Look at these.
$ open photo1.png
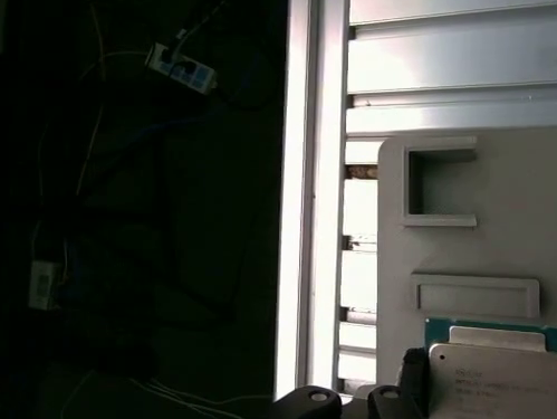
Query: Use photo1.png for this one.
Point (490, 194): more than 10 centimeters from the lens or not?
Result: Yep
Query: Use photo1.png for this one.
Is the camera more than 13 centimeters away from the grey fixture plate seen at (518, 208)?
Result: Yep
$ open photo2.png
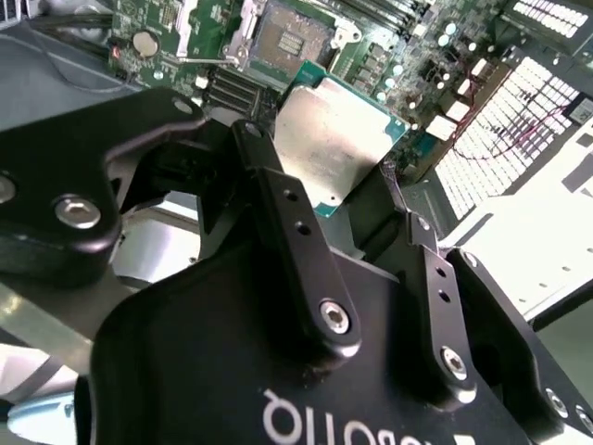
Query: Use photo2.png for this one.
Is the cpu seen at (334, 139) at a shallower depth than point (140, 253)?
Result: Yep
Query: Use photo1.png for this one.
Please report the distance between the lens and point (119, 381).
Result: 111.4 centimeters
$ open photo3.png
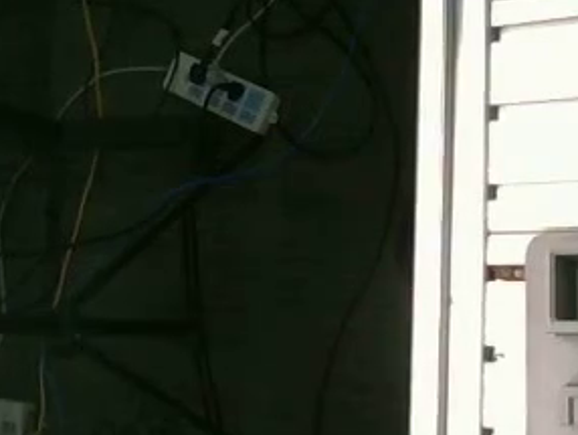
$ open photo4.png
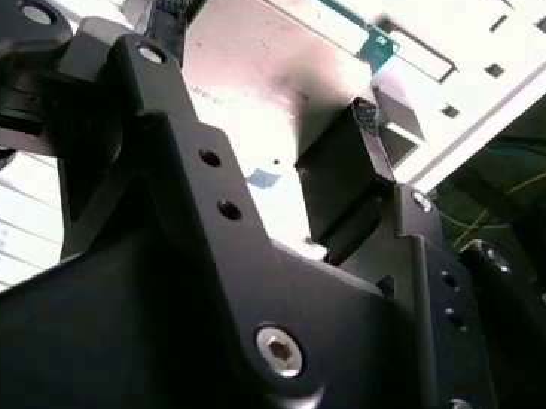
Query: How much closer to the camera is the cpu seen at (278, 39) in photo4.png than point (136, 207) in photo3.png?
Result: 112.1 centimeters
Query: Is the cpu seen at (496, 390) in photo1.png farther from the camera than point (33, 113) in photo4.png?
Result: Yep
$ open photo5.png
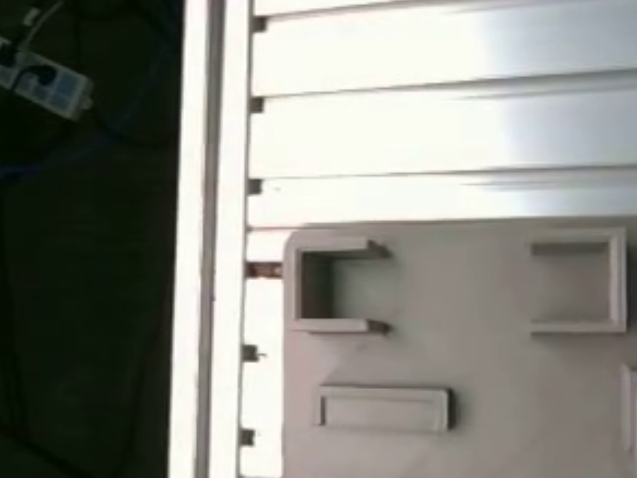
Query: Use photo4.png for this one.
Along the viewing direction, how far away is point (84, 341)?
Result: 6.5 centimeters
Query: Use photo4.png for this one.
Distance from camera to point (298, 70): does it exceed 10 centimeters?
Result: Yep
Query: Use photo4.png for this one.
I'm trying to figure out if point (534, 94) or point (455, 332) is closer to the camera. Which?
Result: Point (455, 332)
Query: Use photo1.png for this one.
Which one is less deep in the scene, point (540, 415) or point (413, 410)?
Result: Point (413, 410)
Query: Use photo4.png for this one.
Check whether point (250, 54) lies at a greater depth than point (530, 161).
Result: Nope
